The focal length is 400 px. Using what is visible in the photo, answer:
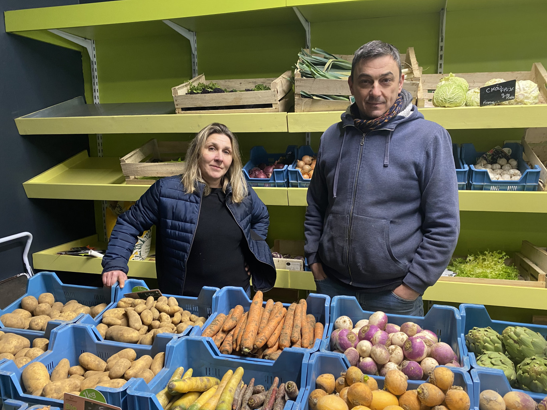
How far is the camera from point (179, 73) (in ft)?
11.5

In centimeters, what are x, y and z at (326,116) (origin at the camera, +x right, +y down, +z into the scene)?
(33, -56, 252)

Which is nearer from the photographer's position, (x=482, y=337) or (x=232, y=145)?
(x=482, y=337)

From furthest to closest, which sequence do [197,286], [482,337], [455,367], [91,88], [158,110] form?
[91,88], [158,110], [197,286], [482,337], [455,367]

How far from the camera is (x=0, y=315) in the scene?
5.66ft

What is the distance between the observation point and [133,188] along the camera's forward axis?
295cm

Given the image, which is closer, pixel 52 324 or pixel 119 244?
pixel 52 324

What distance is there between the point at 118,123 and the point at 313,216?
1722 mm

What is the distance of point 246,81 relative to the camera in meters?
3.18

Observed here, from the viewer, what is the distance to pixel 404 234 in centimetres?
167

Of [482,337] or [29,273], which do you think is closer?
[482,337]

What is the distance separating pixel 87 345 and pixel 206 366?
478 millimetres

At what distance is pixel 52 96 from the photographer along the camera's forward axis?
3393mm

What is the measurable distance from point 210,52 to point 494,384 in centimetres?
310

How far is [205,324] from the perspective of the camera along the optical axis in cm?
156

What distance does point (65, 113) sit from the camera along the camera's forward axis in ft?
10.9

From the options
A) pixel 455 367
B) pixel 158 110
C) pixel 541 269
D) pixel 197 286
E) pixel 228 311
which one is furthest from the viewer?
pixel 158 110

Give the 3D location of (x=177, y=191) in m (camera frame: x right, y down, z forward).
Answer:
(-0.50, -0.07, 2.10)

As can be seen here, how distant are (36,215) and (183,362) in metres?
2.61

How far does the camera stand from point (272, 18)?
115 inches

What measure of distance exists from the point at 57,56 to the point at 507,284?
386 centimetres

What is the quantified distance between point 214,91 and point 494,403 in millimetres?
2423

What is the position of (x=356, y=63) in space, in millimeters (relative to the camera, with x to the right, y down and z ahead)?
(336, -574, 1618)
